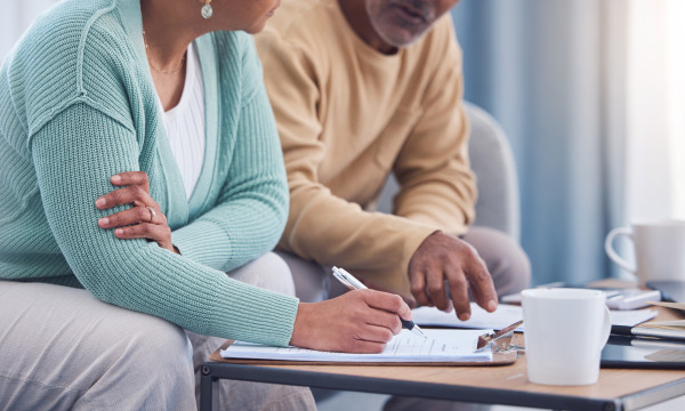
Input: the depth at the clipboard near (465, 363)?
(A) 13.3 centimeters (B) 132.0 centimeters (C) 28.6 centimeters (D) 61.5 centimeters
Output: (B)
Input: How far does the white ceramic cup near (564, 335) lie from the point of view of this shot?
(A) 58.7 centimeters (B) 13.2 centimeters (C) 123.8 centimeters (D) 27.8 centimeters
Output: (C)
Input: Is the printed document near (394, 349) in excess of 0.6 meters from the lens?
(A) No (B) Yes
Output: (B)
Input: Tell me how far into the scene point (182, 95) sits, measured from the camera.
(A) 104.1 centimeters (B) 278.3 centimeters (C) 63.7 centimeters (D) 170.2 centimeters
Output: (D)
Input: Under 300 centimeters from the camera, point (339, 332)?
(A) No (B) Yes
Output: (B)
